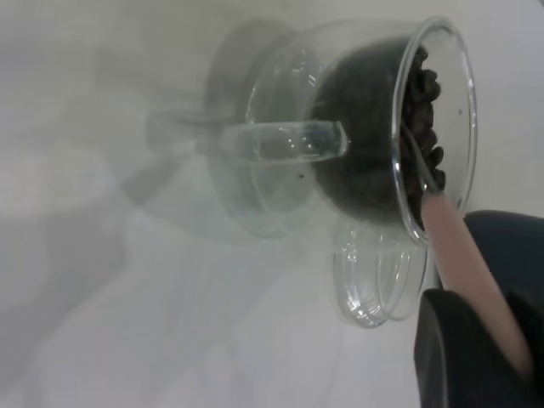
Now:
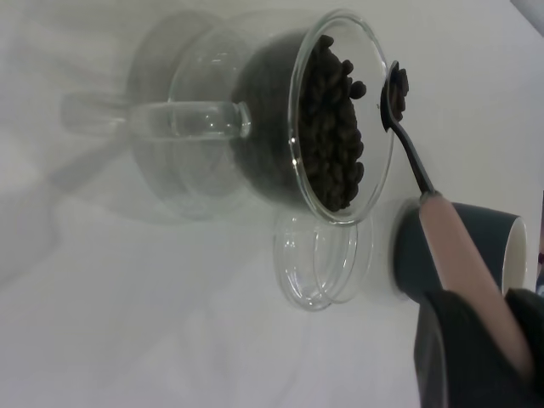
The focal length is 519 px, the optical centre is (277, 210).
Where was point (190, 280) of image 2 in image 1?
[258, 300]
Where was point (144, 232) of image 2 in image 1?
[217, 252]
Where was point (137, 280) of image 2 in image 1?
[209, 302]
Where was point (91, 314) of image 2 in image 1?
[167, 339]
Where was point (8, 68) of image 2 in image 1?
[94, 86]
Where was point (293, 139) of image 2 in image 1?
[391, 161]
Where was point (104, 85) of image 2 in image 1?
[183, 101]
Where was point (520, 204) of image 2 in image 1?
out of view
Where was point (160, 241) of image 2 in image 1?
[231, 261]
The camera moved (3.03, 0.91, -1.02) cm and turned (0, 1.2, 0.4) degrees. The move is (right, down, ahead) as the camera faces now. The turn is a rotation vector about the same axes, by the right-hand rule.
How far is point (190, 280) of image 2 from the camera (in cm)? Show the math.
Same point in image 1: (258, 300)
Lens distortion: small
Corrected for the turn = (258, 300) rotated by (0, -1.2, -0.4) degrees = (248, 300)
Shift in x = 248 - 190 = 58 px
Pixels from centre = 248 - 277 = -29 px
Depth = (focal length · move right - pixels from centre · move ahead) / shift = (519 · 3.03 - (-29) · (-1.02)) / 58 = (1572.57 - 29.58) / 58 = 1542.99 / 58 = 26.6 cm
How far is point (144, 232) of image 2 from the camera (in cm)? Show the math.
Same point in image 1: (217, 252)
Lens distortion: small
Corrected for the turn = (217, 252) rotated by (0, -1.2, -0.4) degrees = (206, 253)
Shift in x = 206 - 144 = 62 px
Pixels from centre = 206 - 277 = -71 px
Depth = (focal length · move right - pixels from centre · move ahead) / shift = (519 · 3.03 - (-71) · (-1.02)) / 62 = (1572.57 - 72.42) / 62 = 1500.15 / 62 = 24.2 cm
